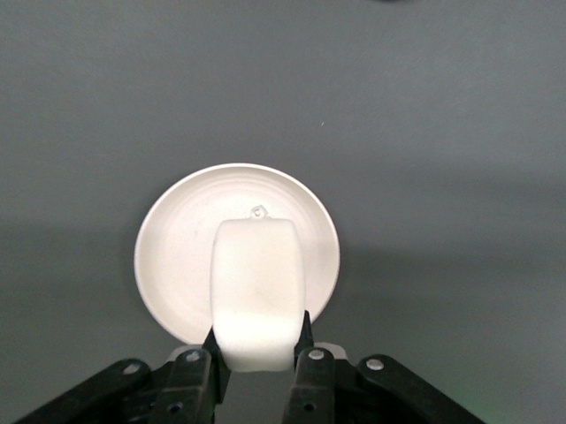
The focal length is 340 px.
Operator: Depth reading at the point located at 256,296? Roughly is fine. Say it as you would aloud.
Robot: Thirteen centimetres
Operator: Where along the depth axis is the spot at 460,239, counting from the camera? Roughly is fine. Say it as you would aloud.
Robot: Thirty-nine centimetres
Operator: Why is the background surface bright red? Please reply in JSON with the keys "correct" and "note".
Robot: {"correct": false, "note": "The background surface is grey, not bright red."}
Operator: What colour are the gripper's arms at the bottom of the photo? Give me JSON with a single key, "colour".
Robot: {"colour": "black"}
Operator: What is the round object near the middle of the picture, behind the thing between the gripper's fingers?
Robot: It looks like a shallow plate.
